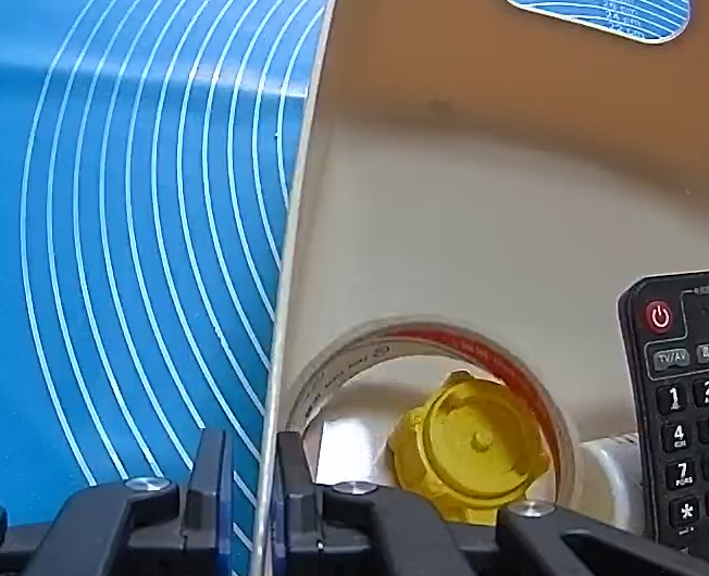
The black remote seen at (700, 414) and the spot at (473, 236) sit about 11.8cm from each other.
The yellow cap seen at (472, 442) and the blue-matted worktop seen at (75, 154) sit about 18.0cm from each other.
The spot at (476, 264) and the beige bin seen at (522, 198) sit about 4.1cm from each other.
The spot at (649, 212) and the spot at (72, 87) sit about 24.8cm from each other.
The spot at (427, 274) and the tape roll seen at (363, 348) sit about 6.2cm from each other.
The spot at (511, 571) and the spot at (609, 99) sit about 27.3cm from each other.
